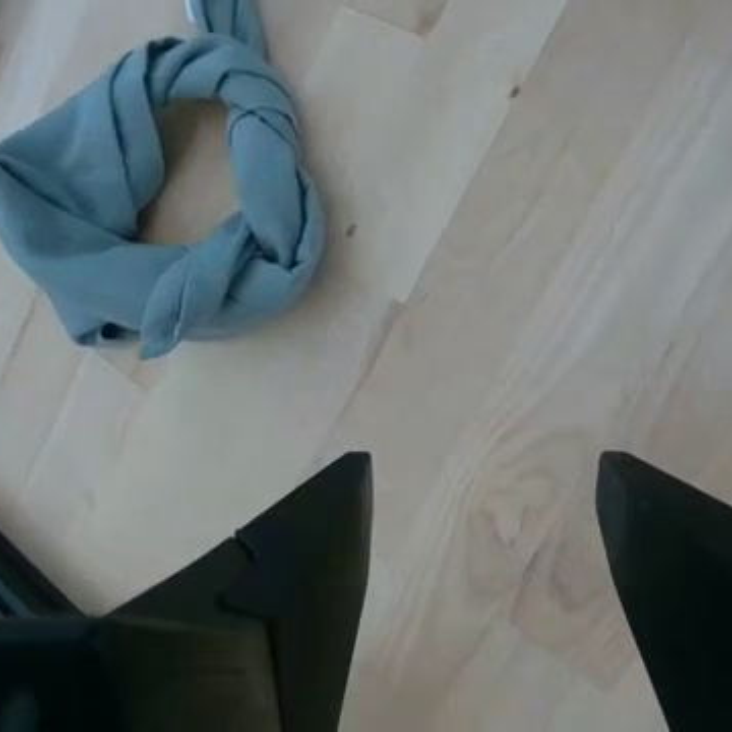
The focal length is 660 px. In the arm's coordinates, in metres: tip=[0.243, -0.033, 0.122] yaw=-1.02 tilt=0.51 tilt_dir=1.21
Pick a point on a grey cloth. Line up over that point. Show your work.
Grey cloth: pixel (70, 175)
Where the gripper would land: (580, 441)
Error right in the picture: about -0.222 m
Error up in the picture: about 0.116 m
Picture right, in the arm's axes = (cos(yaw), sin(yaw)) = (cos(-1.02), sin(-1.02)) = (0.523, -0.852)
Picture up, in the arm's axes = (-sin(yaw), cos(yaw)) = (0.852, 0.523)
Move = error right * picture right + error up * picture up = -0.222 * (0.523, -0.852) + 0.116 * (0.852, 0.523) = (-0.017, 0.250) m
Goal = tip + move = (0.243, -0.033) + (-0.017, 0.250) = (0.226, 0.217) m
Distance to move = sqrt((-0.017)^2 + 0.250^2) = 0.251 m
Lined up already (within 0.02 m)? 0.251 >= 0.02, so no
